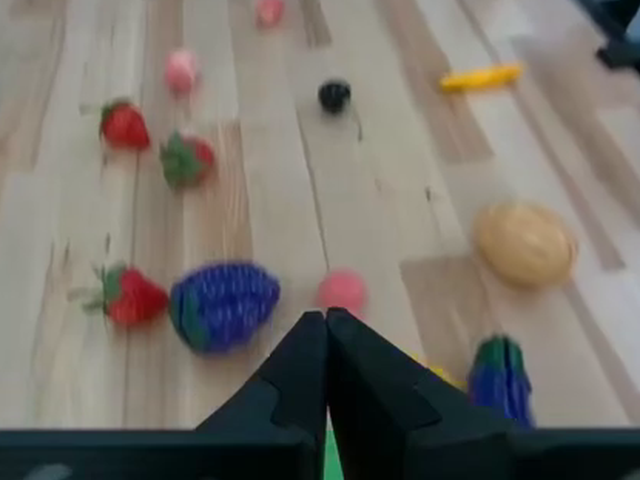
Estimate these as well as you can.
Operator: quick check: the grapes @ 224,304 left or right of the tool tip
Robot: Left.
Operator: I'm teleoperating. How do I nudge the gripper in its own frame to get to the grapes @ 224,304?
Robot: 36 mm to the left; 57 mm down; 126 mm forward.
